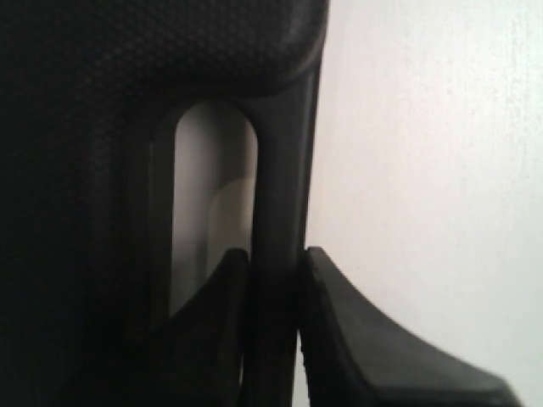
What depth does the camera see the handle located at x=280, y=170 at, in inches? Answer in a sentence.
Seen from the camera, the handle located at x=280, y=170 lies at a depth of 3.8 inches.
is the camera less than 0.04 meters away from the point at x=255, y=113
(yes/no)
no
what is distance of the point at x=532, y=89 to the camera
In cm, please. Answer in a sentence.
The range from the camera to the point at x=532, y=89 is 13.3 centimeters.
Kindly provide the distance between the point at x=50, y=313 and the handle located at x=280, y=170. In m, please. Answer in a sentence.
The distance from the point at x=50, y=313 to the handle located at x=280, y=170 is 0.059 meters.
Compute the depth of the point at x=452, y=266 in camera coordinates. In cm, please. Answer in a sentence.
The distance between the lens and the point at x=452, y=266 is 14.6 centimeters.
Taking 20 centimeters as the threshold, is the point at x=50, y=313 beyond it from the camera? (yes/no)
no
